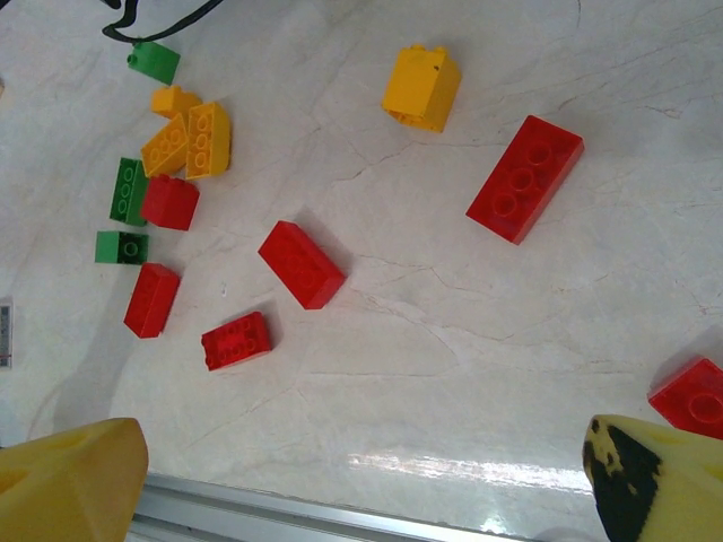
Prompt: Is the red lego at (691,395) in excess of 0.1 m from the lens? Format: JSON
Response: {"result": true}

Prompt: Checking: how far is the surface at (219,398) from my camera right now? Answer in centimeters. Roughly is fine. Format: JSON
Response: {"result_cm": 38}

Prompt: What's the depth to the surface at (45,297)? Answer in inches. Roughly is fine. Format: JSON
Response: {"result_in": 22}

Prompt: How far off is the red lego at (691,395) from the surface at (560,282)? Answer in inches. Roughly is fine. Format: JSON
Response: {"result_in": 3}

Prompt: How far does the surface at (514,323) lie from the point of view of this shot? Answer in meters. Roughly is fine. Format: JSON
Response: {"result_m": 0.26}

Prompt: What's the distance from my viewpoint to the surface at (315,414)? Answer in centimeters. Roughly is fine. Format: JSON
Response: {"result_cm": 33}

